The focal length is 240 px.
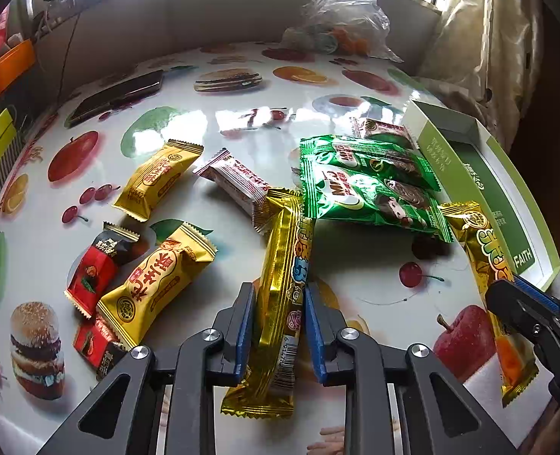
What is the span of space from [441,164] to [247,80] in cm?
25.7

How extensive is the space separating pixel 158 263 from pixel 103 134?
213 millimetres

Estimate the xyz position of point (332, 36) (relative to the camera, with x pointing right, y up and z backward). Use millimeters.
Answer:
(105, 376, -338)

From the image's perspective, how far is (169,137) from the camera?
199 mm

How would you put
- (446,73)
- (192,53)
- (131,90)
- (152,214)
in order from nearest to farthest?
(152,214)
(131,90)
(192,53)
(446,73)

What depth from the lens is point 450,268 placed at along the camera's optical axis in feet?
0.480

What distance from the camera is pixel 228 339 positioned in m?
0.076

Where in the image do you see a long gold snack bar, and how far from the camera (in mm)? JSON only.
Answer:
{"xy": [282, 264], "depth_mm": 115}

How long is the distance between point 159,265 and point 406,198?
6.71 inches

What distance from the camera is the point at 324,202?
138 millimetres

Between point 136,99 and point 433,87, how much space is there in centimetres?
69.5

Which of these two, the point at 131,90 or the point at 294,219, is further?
the point at 131,90

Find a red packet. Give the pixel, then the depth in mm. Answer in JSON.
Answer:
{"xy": [95, 264], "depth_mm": 113}

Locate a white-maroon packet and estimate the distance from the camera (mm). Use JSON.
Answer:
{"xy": [240, 180], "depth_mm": 150}

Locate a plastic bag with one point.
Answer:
[339,20]

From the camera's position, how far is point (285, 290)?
0.109m

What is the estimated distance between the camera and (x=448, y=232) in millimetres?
156

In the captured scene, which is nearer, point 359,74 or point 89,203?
point 89,203

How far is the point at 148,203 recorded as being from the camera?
0.147 m

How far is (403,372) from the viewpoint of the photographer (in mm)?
61

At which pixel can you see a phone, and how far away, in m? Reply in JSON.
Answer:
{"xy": [118, 95], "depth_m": 0.242}

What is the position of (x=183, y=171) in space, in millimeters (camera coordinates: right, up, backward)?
(-75, 44, -169)
